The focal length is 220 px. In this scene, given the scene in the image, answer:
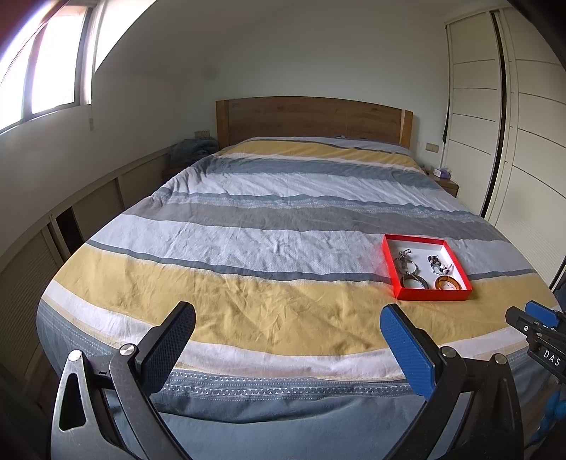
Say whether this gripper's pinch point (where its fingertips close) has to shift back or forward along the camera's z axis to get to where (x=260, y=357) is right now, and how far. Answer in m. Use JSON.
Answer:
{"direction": "forward", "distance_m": 0.171}

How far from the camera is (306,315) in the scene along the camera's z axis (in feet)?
1.225

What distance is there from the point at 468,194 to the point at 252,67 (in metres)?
2.326

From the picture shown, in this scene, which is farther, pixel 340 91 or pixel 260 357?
pixel 340 91

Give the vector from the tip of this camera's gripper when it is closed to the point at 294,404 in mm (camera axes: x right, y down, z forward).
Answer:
(9, 171, 88)

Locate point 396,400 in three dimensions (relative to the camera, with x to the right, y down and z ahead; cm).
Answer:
(14.6, 21.5, 20.9)

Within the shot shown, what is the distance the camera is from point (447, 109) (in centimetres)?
151.9

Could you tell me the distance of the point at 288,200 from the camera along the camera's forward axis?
0.808 metres

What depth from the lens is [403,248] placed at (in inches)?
21.88

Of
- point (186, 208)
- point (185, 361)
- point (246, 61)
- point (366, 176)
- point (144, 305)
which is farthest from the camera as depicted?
point (246, 61)

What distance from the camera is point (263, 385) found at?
0.244m

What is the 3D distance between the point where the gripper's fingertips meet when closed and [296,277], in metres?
0.338

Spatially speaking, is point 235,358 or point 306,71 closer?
point 235,358

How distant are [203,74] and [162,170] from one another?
1.034 meters

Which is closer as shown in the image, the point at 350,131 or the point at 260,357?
the point at 260,357

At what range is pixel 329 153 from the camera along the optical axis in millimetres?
1489

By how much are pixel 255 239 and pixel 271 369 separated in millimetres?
369

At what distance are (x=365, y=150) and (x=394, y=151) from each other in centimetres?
28.6

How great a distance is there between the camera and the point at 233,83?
5.317 ft

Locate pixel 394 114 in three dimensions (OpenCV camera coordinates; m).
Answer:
(1.004, -1.196, 1.629)

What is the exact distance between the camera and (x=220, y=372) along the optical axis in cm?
28.2

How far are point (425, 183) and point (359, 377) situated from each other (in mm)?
1327

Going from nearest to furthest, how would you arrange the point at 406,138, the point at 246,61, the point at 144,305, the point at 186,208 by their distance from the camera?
the point at 144,305 < the point at 186,208 < the point at 246,61 < the point at 406,138

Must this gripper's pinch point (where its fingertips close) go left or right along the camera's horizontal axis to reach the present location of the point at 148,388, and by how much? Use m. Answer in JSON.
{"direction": "left", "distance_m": 0.051}

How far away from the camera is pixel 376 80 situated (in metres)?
1.511

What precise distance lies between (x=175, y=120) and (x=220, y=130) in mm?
526

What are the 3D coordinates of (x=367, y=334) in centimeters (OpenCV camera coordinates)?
(13.8, 16.4, 33.9)
